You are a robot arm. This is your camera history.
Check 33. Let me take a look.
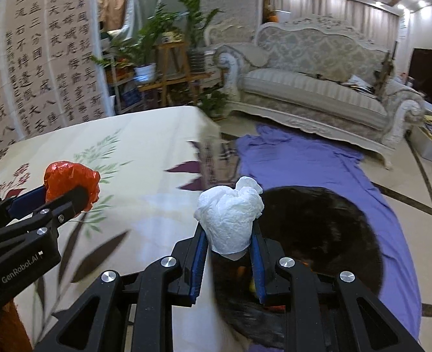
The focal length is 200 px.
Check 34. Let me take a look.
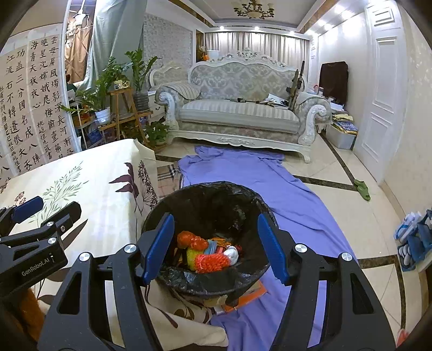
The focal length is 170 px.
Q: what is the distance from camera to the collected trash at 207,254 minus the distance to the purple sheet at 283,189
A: -87.1 cm.
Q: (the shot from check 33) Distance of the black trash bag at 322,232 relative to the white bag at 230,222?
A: 31.5 cm.
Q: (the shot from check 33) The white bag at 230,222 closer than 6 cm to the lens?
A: No.
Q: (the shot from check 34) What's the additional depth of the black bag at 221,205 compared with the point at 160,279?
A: 20.4 cm.
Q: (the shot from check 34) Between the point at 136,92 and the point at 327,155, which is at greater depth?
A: The point at 327,155.
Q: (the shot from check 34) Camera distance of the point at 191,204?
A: 41.0 cm.
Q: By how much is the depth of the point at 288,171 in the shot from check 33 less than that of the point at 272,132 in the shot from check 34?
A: 32.9 cm.
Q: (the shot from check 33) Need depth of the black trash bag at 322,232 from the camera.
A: 33.1 cm.
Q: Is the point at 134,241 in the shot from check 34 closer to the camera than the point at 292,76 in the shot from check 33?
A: Yes.
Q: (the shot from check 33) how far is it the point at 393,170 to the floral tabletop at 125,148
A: 187.6 cm.
